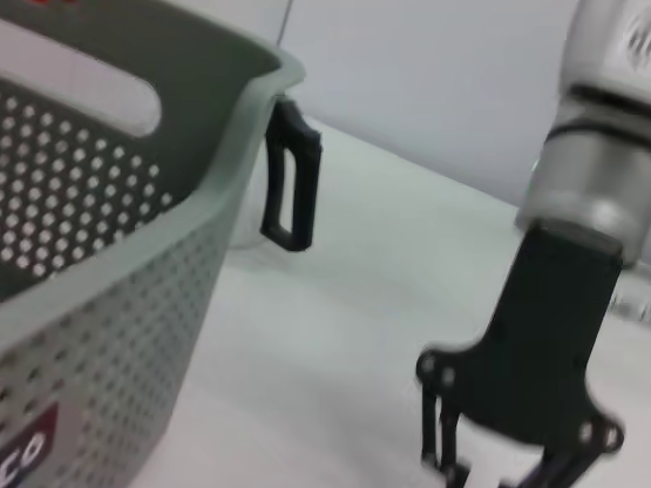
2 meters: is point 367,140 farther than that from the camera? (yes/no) No.
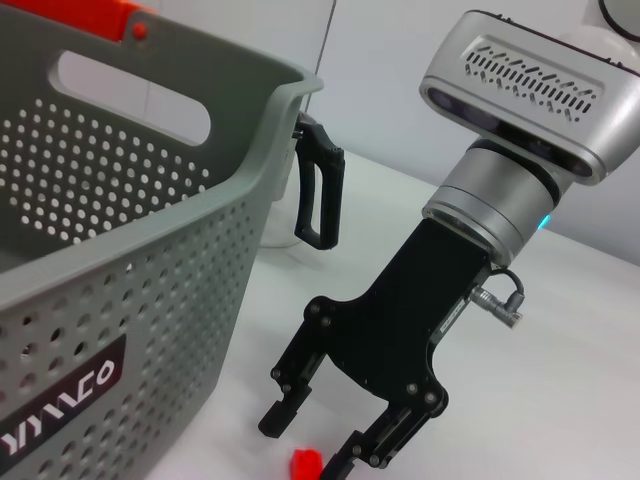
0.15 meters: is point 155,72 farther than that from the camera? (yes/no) Yes.
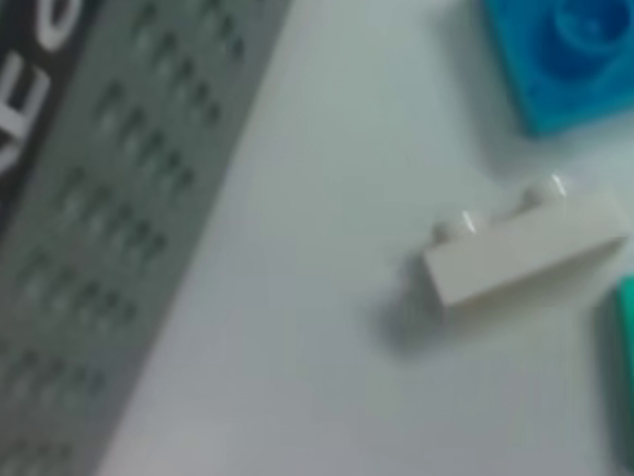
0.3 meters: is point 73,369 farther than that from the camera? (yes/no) No.
